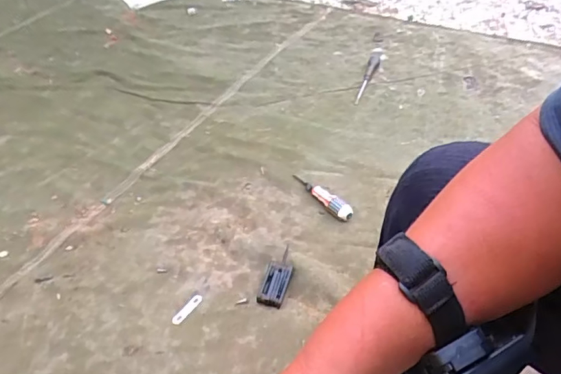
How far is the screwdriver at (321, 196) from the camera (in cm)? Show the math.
Edges: (293, 175), (350, 219)
Real size parallel to the image plane: about 15.6 cm
Size in pixels = sqrt((350 - 293)^2 + (219 - 175)^2) = 72 px
Focal length: about 480 px
Distance from the camera = focal length * real size / size in pixels = 480 * 15.6 / 72 = 104.0 cm
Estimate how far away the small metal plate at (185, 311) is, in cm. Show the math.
Edges: (201, 295), (173, 324)
Real size parallel to the image plane: about 7.3 cm
Size in pixels = sqrt((201 - 173)^2 + (324 - 295)^2) = 40 px
Distance from the camera = focal length * real size / size in pixels = 480 * 7.3 / 40 = 87.6 cm
